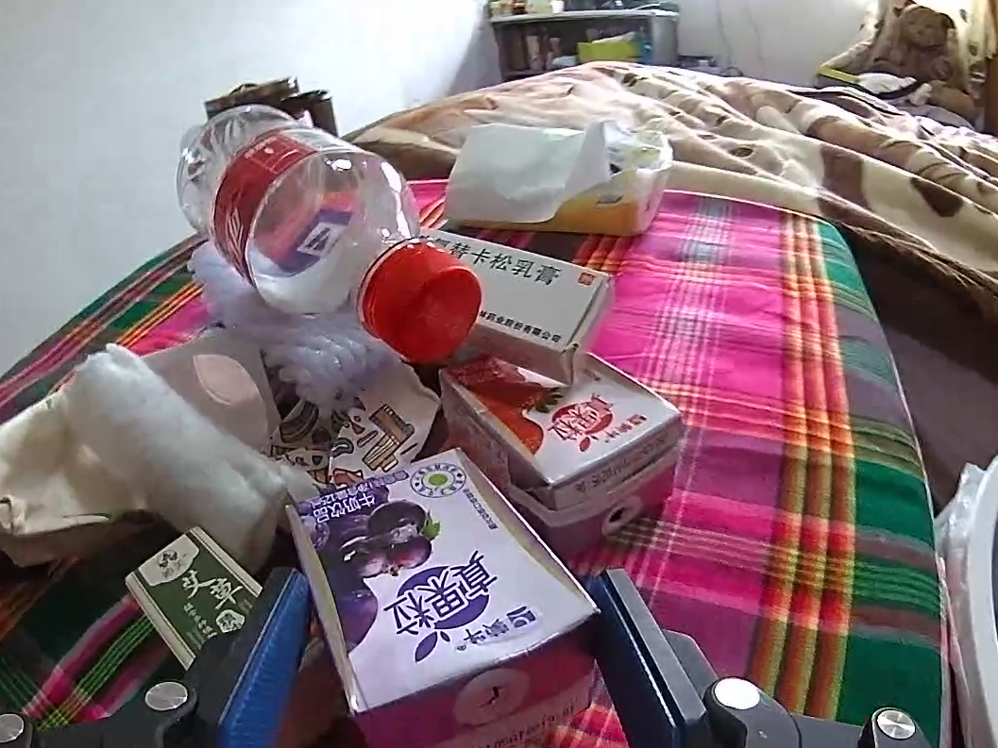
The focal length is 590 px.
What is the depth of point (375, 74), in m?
1.637
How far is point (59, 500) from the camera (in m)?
0.165
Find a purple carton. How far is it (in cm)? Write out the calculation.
Position in the image: (448, 613)
Edges: (330, 653), (566, 569)
Size in pixels = sqrt((566 - 330)**2 + (653 - 569)**2) = 251 px
Actual size ~ 4.9 cm
Depth = focal length * actual size / size in pixels = 590 * 4.9 / 251 = 11.5 cm
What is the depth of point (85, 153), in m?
1.016
